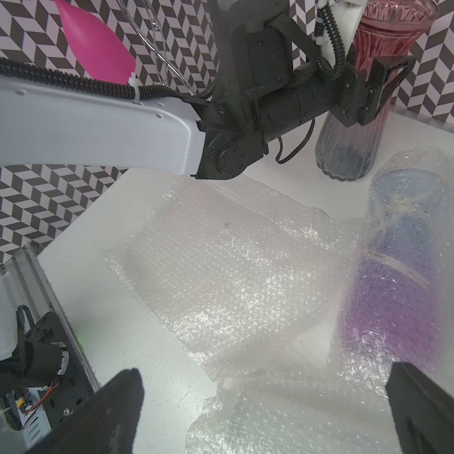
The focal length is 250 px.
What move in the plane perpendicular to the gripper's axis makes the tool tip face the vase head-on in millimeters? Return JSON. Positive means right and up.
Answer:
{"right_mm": 181, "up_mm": 164}
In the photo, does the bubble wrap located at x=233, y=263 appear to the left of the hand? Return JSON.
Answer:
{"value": true}
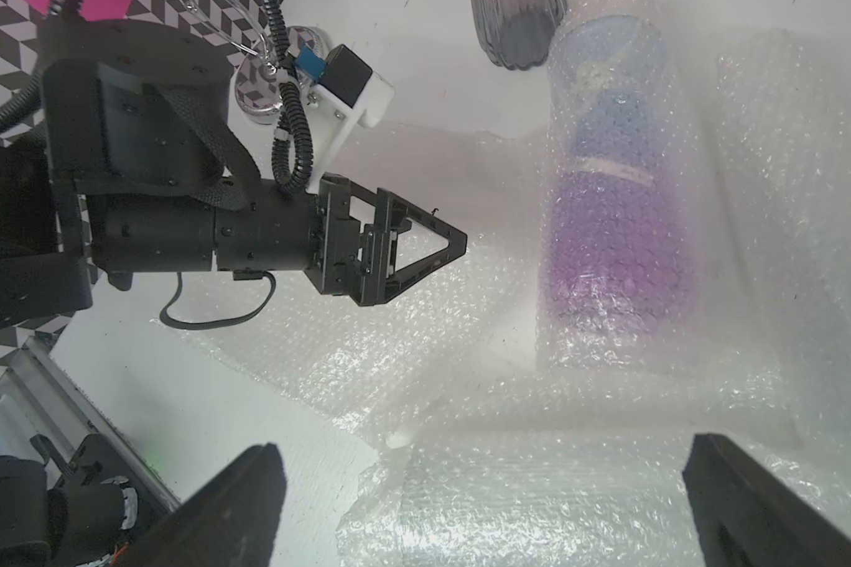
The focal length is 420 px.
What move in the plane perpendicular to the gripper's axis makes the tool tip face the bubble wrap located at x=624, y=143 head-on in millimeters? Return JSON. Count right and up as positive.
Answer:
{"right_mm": 128, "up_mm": 1}
